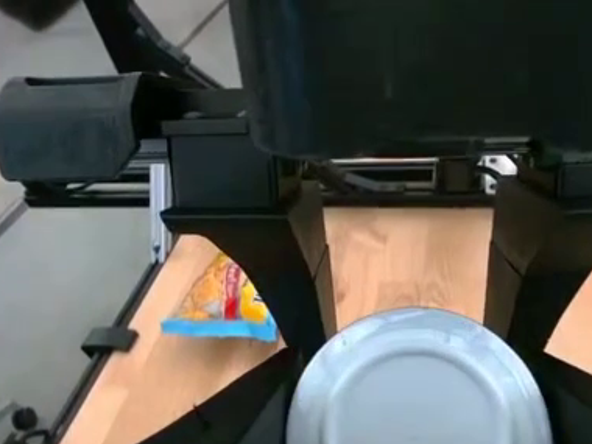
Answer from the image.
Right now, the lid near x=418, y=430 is 2.6 cm from the gripper tips.
